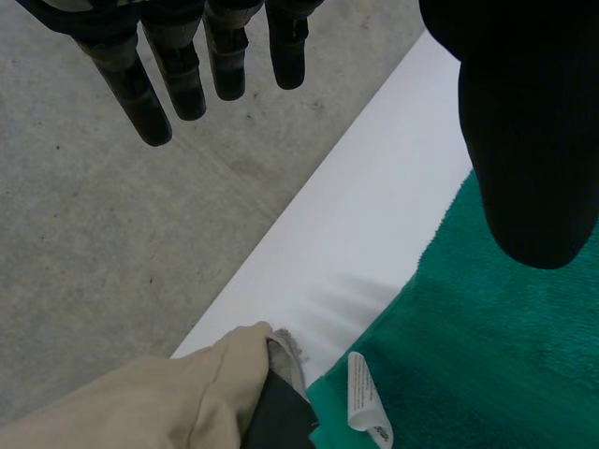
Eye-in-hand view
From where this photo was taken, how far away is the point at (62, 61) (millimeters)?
503 millimeters
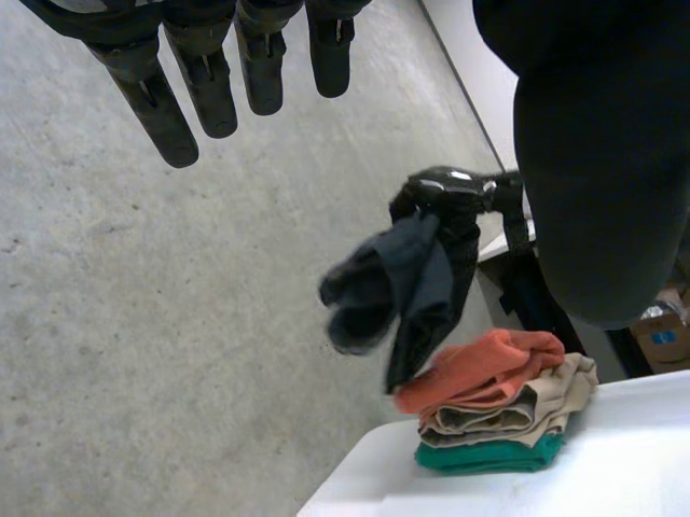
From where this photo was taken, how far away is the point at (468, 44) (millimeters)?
2277 millimeters
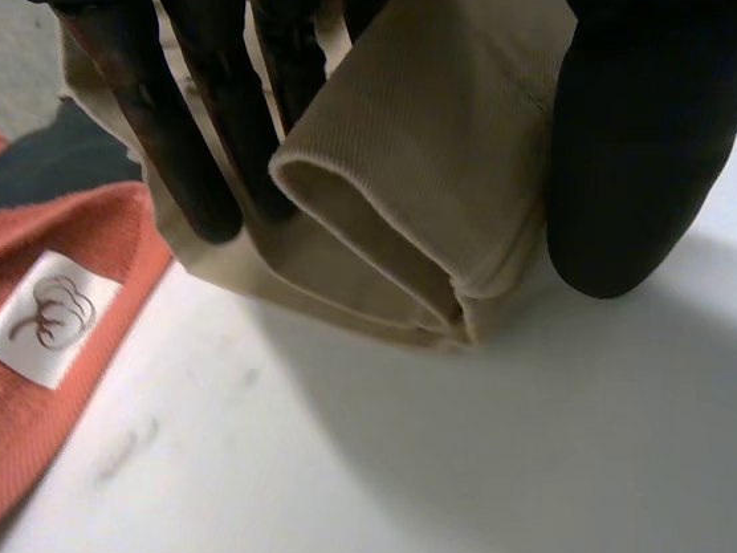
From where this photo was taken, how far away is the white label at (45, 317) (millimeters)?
201 millimeters
